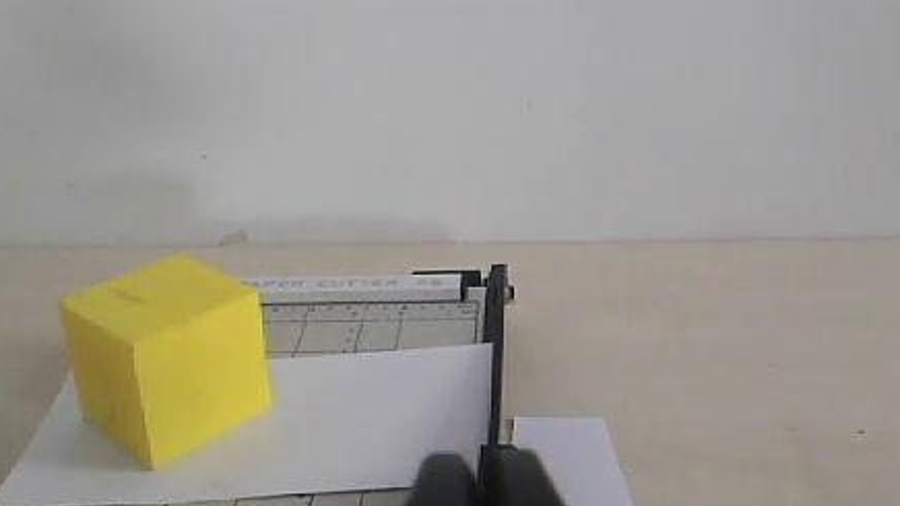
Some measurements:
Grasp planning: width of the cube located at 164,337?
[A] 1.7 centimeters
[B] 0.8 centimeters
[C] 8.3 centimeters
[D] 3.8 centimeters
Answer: [C]
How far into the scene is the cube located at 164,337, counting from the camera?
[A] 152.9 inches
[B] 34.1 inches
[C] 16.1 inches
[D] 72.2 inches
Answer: [C]
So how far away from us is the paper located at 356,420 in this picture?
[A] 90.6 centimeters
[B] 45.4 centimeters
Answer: [B]
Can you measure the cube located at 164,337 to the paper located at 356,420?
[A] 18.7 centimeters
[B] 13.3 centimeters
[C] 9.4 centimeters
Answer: [C]
